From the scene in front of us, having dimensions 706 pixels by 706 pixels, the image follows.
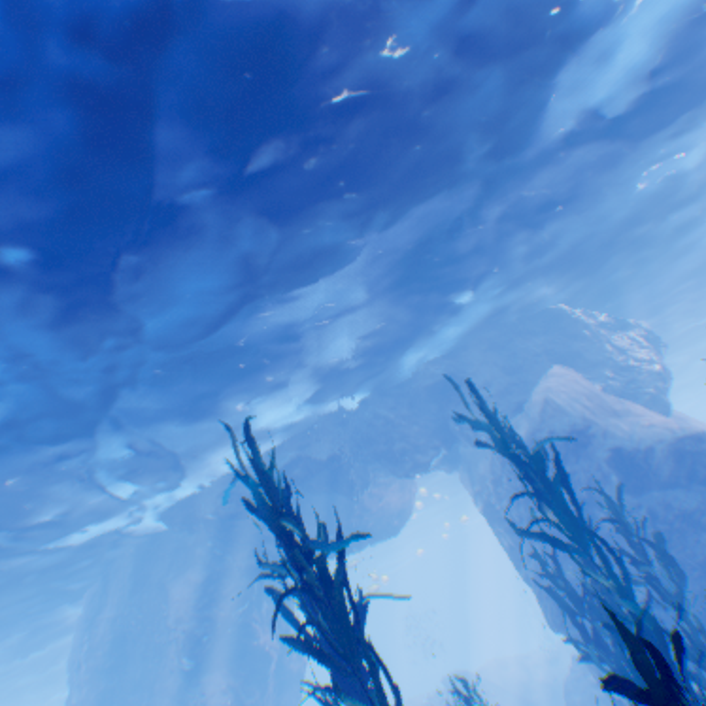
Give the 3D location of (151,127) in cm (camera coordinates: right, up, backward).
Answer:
(-260, 292, -741)

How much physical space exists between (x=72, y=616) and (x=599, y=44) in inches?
1187

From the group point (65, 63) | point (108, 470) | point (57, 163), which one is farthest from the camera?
point (108, 470)

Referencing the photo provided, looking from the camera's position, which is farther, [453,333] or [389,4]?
[453,333]

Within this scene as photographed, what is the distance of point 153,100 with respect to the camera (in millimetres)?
7096

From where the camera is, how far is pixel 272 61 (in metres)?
7.36

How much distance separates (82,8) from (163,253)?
13.9 ft

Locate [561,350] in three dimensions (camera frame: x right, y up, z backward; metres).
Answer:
(6.36, 0.19, -19.08)

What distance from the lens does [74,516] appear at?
17.7 m

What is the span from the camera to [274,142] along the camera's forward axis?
8554 millimetres

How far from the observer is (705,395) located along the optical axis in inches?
2338

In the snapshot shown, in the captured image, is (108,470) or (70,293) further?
(108,470)

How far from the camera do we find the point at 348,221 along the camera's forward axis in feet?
36.2

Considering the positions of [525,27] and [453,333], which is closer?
[525,27]

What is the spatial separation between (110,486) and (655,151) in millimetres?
16313

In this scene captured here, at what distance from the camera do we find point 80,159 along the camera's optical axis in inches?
290

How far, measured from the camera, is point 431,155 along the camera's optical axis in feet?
34.2

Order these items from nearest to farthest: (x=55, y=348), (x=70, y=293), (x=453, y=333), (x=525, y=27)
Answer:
(x=525, y=27), (x=70, y=293), (x=55, y=348), (x=453, y=333)

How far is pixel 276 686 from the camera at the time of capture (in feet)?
79.9

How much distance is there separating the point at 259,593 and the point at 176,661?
369 centimetres

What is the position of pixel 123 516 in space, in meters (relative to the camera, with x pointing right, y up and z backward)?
(-7.41, -5.15, -19.48)

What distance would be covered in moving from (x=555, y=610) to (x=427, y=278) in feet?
29.3

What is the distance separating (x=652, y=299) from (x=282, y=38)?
21.1 m
